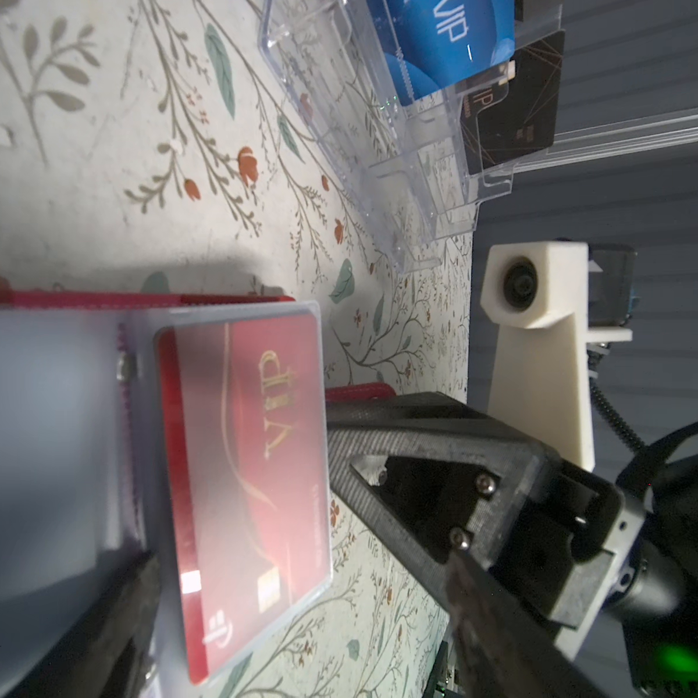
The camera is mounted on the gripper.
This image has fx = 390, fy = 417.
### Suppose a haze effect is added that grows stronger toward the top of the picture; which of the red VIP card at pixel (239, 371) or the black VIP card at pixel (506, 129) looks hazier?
the black VIP card

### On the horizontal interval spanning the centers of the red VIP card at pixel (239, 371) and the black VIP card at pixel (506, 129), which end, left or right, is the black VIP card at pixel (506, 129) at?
right

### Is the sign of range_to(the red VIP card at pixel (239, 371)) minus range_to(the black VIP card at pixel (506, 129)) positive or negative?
negative

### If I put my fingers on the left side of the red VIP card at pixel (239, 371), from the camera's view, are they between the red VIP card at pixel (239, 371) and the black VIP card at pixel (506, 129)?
no

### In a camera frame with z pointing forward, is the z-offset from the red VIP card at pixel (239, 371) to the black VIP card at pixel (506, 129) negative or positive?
positive

